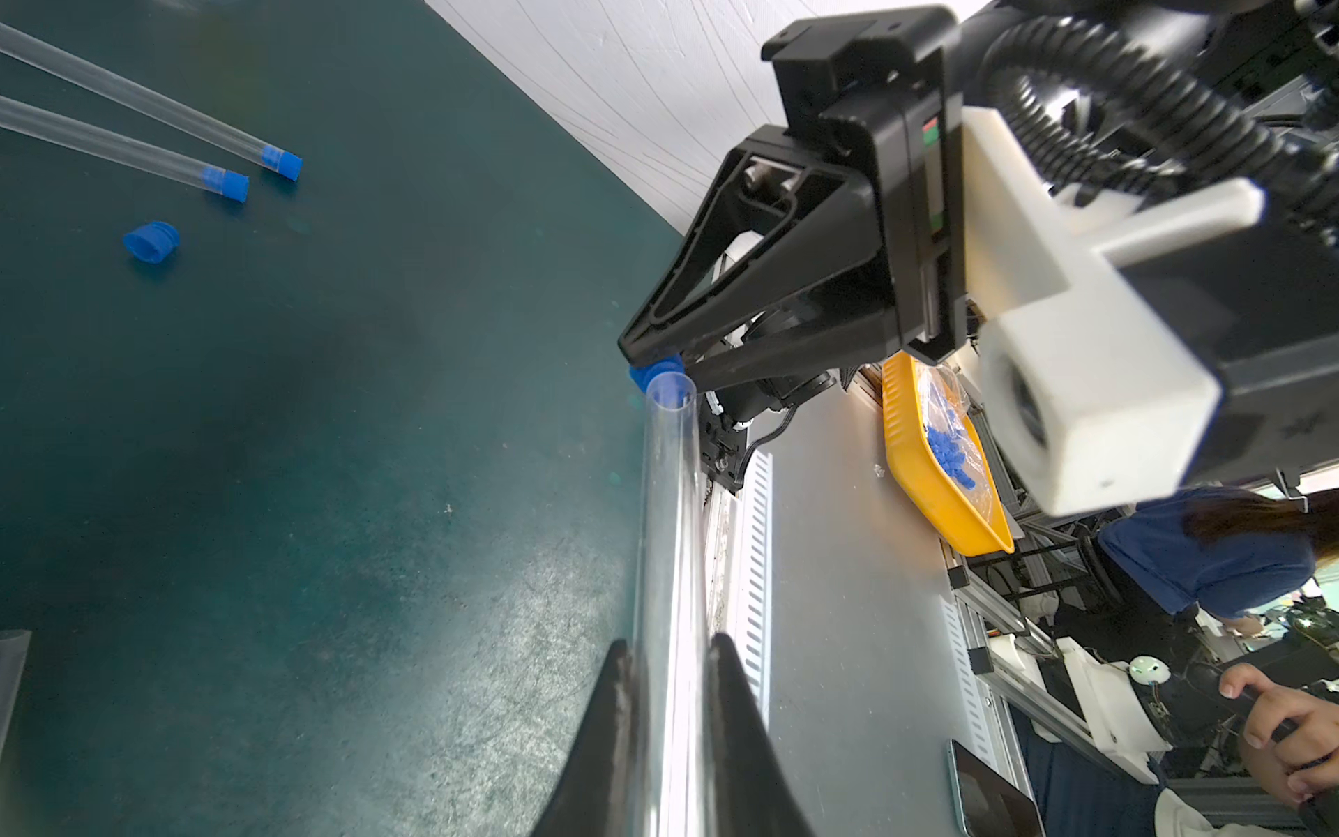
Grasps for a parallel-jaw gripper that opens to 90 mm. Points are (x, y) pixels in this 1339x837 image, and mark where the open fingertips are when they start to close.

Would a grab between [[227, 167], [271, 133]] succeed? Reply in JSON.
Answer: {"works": true}

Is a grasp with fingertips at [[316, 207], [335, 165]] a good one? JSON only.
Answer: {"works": false, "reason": "misses"}

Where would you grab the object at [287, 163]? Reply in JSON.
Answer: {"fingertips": [[235, 175], [276, 135]]}

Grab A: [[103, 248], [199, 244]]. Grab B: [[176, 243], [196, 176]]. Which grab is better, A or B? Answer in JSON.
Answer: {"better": "A", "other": "finger_hits_object"}

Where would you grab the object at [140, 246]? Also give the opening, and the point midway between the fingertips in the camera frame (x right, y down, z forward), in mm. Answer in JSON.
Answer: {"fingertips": [[115, 227], [197, 266]], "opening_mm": 37, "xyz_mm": [-283, -82, 263]}

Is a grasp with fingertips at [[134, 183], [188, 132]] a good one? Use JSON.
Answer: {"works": false, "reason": "misses"}

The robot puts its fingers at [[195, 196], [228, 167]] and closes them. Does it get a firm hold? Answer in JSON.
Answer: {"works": true}

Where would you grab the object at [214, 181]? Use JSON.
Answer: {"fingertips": [[198, 213], [239, 160]]}

